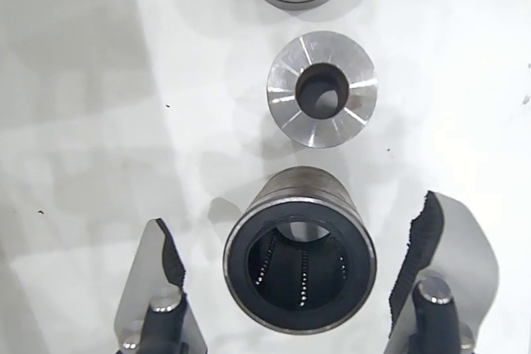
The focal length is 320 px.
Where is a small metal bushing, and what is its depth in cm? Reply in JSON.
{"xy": [321, 80], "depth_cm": 10.7}
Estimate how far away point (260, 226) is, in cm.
10.0
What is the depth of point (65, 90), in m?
0.159
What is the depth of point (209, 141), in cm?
16.2
